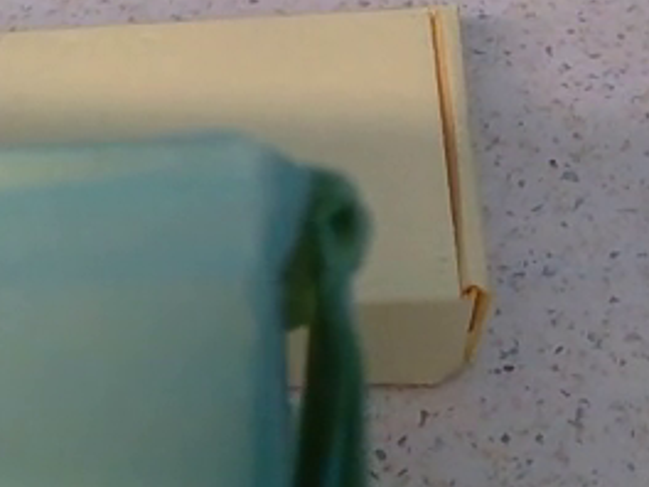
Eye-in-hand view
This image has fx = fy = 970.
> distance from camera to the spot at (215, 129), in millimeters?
266 mm
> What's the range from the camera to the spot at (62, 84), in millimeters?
280 mm
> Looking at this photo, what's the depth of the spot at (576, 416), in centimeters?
26.3 cm
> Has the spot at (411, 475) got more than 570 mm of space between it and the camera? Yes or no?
no
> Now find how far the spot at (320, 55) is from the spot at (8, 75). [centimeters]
9.5 cm
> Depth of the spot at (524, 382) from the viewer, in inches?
10.6 in
